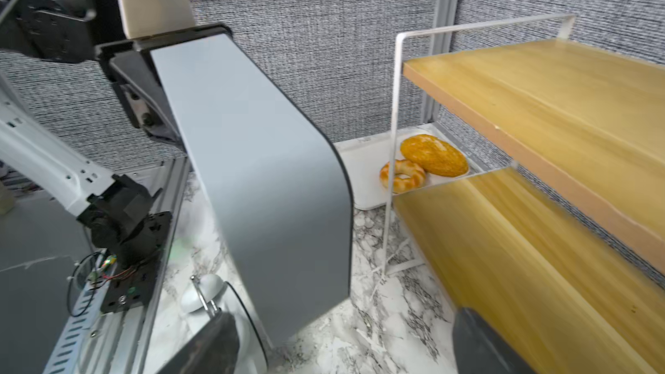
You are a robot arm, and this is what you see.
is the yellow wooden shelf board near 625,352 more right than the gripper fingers yes
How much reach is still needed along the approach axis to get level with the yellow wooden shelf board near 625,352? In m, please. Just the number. 0.084
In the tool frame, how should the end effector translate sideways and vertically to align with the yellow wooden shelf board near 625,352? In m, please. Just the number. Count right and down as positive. 0.232, 0.143
